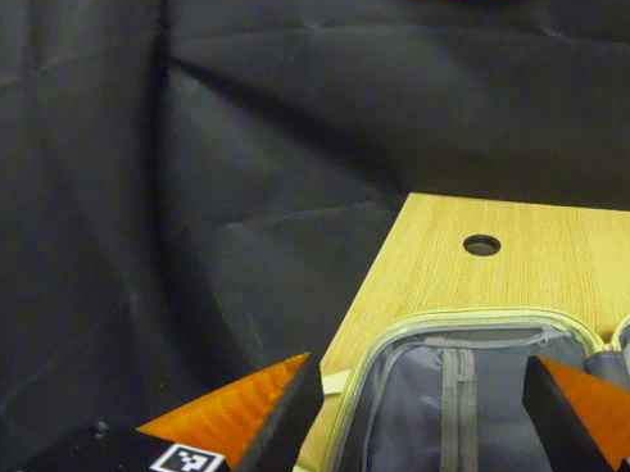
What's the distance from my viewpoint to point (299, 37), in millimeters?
~559 millimeters

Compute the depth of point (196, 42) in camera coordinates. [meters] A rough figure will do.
~0.61 meters

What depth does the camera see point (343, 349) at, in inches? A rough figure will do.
~18 inches

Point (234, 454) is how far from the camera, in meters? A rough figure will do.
~0.09 meters

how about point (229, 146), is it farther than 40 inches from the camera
No

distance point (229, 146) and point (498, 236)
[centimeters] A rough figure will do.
~49 centimeters

